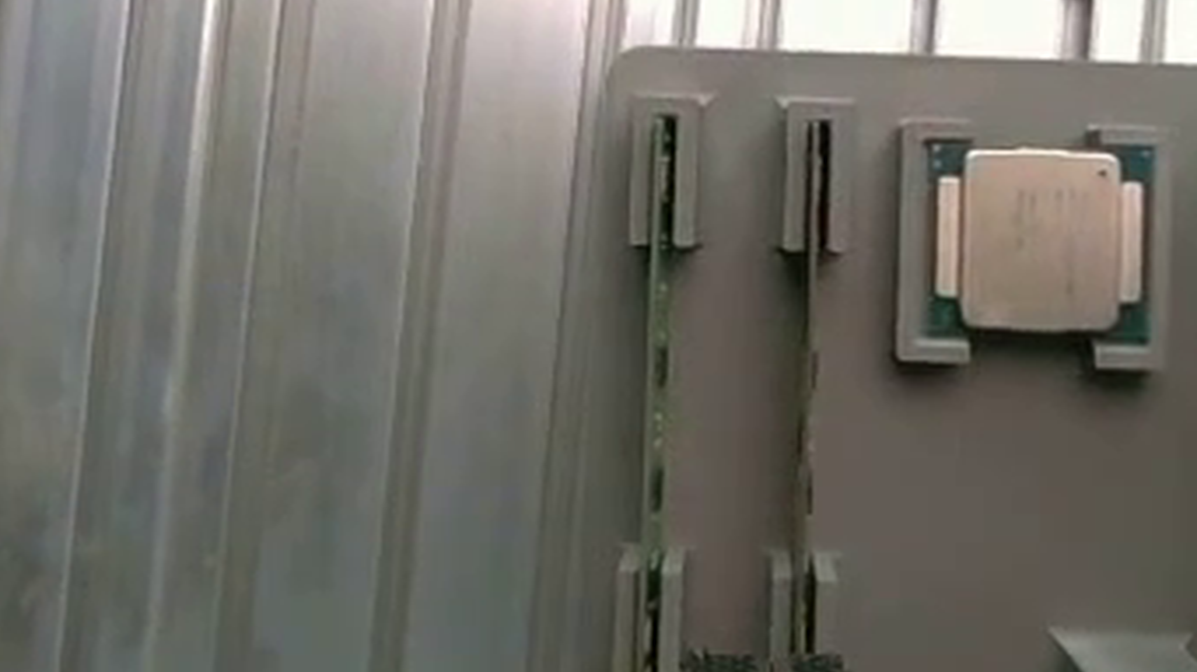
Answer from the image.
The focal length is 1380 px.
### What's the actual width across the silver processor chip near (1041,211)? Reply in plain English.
3.8 centimeters or so.

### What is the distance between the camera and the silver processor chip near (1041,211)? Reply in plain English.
It's roughly 32.9 centimeters from the lens.

